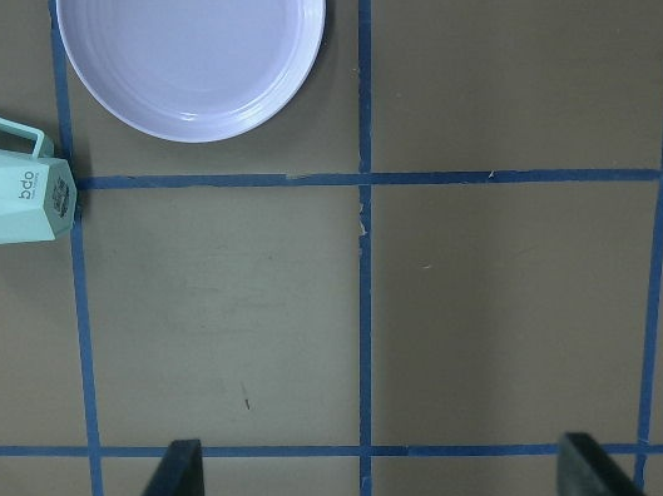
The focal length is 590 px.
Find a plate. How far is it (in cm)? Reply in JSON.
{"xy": [193, 35], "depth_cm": 45.4}
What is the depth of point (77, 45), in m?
0.442
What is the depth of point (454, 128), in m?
0.471
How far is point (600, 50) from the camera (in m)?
0.456
